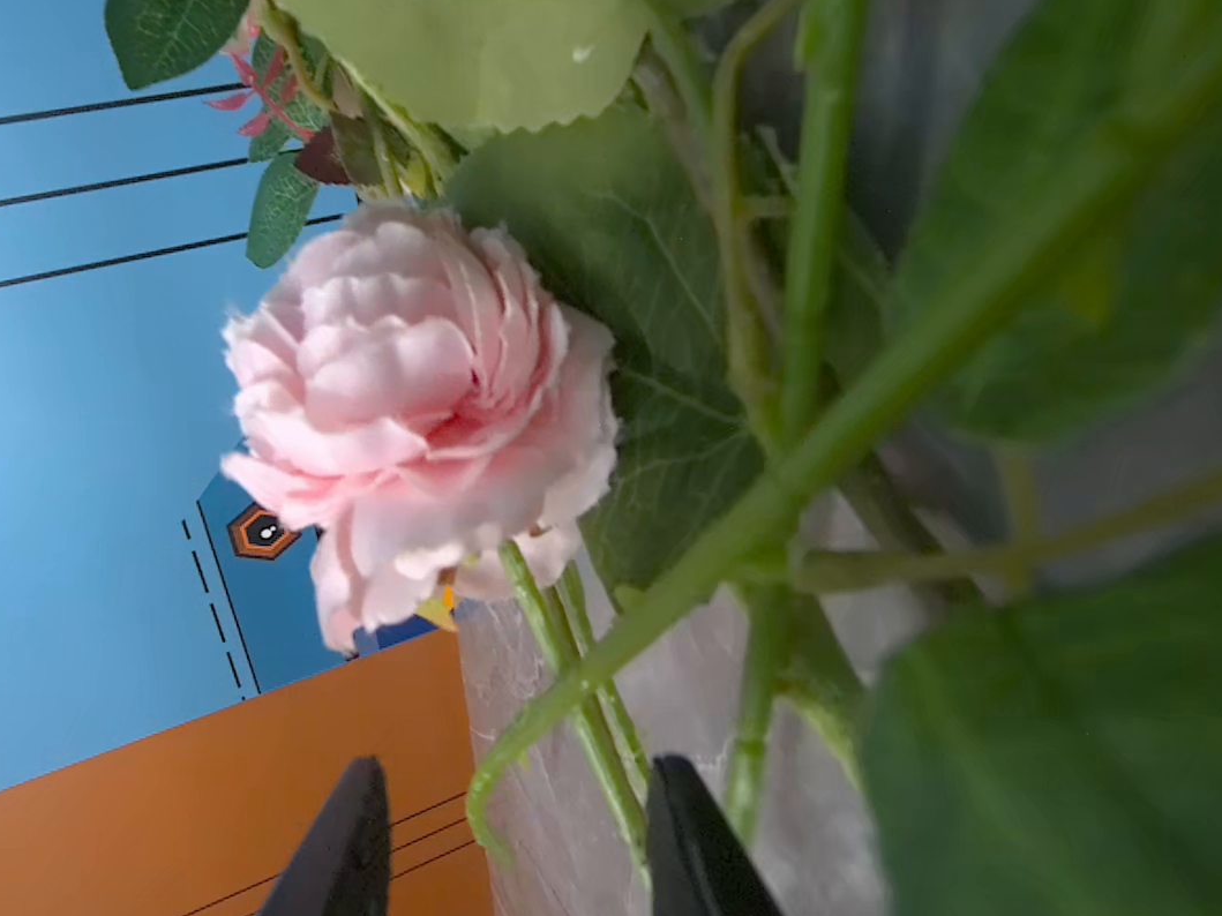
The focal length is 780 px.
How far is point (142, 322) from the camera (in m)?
0.425
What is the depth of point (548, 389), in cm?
11.3
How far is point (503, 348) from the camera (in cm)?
11.3
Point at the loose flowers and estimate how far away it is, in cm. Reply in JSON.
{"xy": [417, 390], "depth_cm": 11.0}
